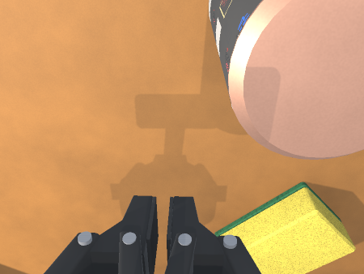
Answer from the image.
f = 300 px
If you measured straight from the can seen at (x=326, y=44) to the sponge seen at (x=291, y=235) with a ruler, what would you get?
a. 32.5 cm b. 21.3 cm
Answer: b
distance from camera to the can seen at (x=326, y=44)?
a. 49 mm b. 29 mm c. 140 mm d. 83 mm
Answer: d
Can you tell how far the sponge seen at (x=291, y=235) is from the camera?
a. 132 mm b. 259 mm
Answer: b
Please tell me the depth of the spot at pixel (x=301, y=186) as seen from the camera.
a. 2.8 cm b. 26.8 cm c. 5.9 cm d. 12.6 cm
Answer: b
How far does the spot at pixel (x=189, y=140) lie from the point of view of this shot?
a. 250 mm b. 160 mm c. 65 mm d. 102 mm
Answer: a
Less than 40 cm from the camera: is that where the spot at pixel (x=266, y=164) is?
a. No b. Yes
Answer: b
